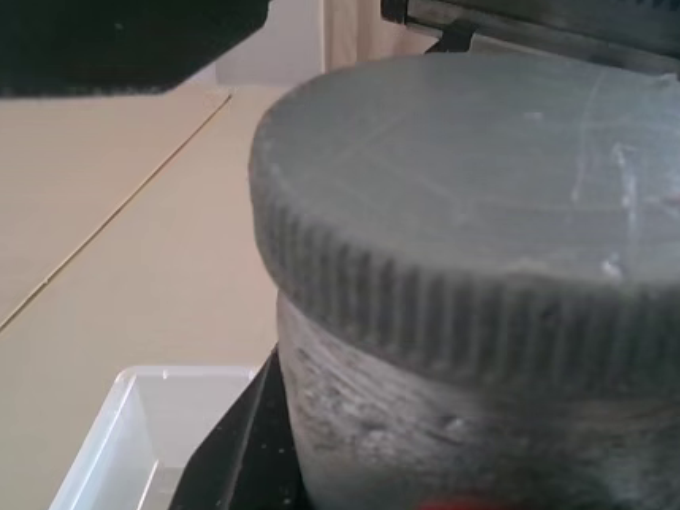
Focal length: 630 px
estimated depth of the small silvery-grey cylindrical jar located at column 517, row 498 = 5.3 centimeters.
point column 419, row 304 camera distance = 5.2 centimeters.
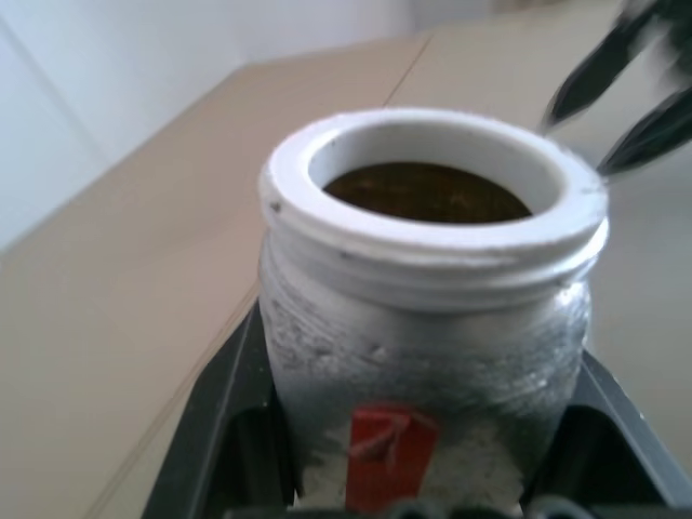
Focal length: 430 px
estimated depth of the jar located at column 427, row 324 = 5.1 centimeters.
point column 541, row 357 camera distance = 5.4 centimeters.
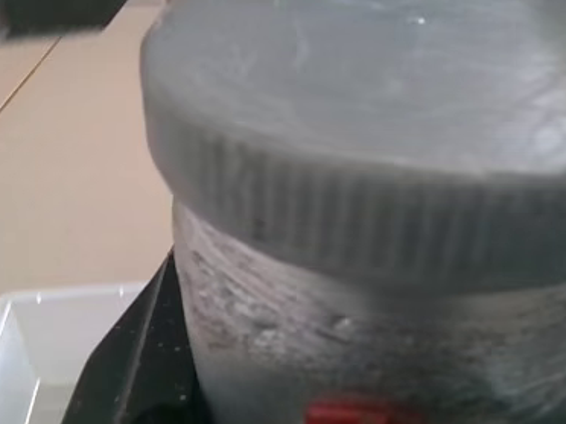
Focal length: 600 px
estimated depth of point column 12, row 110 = 49.7 centimeters.
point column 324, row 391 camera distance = 5.6 centimeters.
